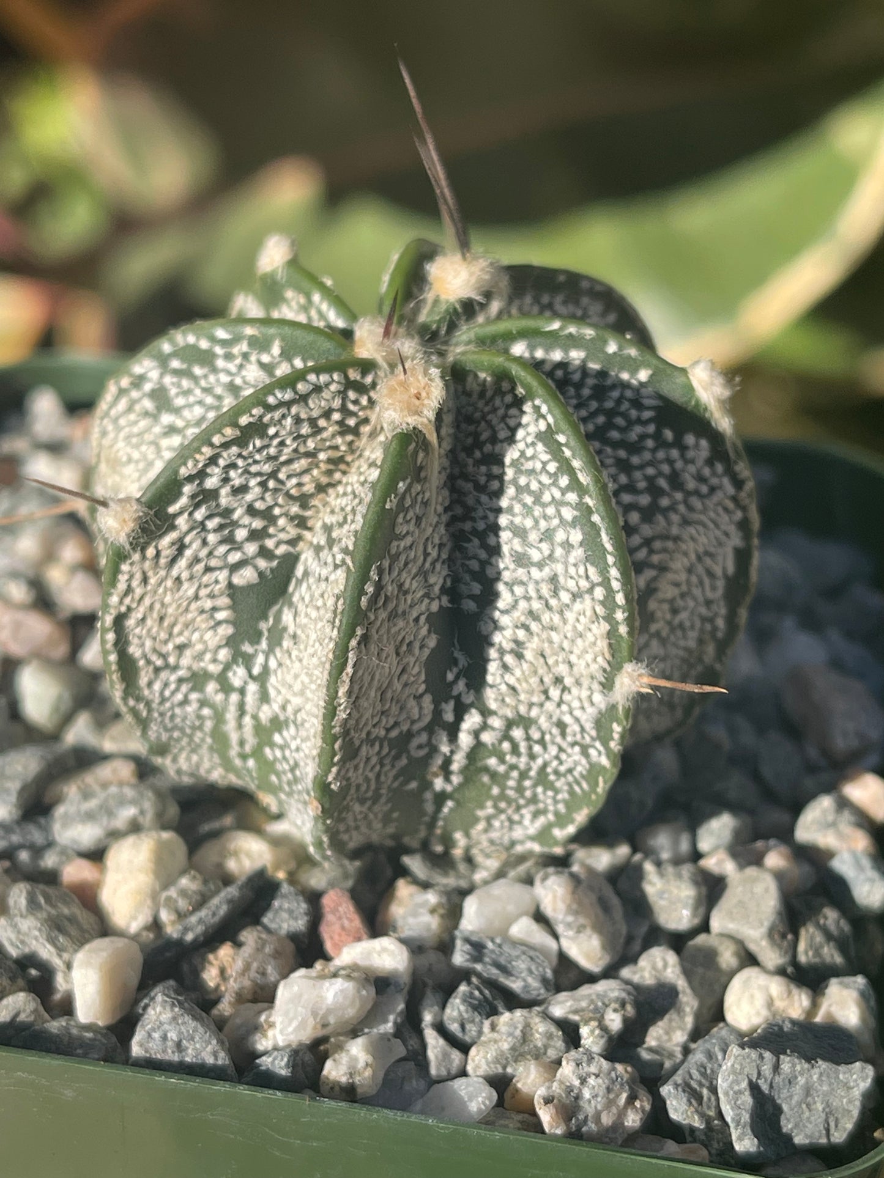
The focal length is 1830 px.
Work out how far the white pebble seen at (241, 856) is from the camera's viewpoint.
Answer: 169 millimetres
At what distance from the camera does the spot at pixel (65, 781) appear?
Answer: 176 millimetres
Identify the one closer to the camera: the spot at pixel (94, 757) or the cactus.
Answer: the cactus
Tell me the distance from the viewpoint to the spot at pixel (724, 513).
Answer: 160 millimetres
